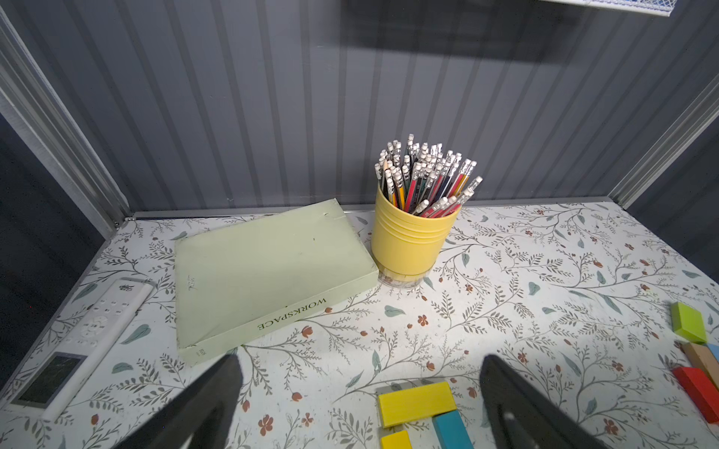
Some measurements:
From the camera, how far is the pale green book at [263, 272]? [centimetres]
36.8 cm

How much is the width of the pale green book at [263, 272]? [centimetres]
17.6 cm

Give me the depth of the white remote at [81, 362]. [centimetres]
29.2 cm

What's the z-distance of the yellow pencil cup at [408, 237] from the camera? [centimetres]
33.0 cm

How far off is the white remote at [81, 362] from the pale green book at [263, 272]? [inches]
8.5 in

